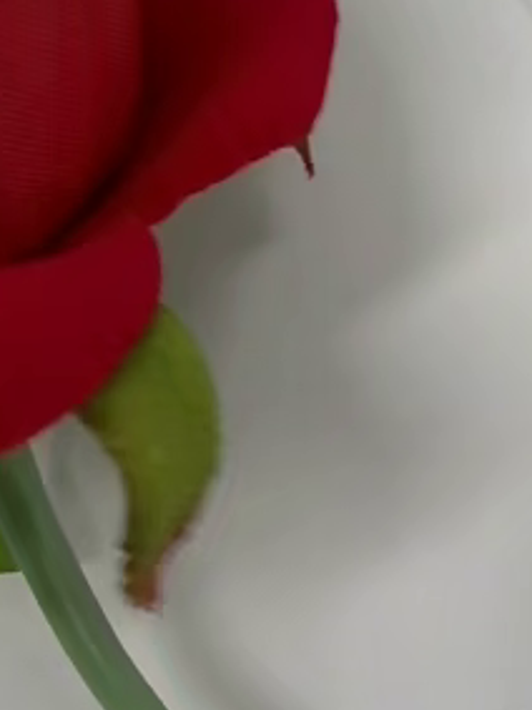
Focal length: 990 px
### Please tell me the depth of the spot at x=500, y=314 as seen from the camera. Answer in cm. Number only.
10.3

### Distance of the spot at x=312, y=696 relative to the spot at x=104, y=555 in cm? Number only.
2.7

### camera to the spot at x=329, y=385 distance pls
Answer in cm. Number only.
10.5

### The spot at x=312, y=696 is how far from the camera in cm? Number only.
10.5

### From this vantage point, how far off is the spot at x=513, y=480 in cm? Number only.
10.4

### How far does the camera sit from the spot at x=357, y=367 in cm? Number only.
10.4

